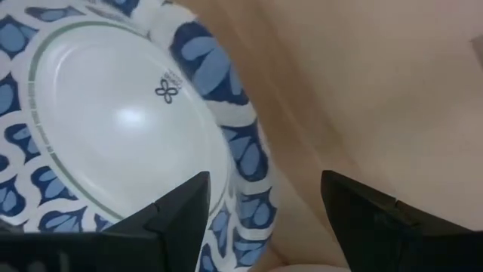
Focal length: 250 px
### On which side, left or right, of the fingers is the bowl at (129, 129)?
left

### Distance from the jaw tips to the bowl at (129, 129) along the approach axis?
39 millimetres

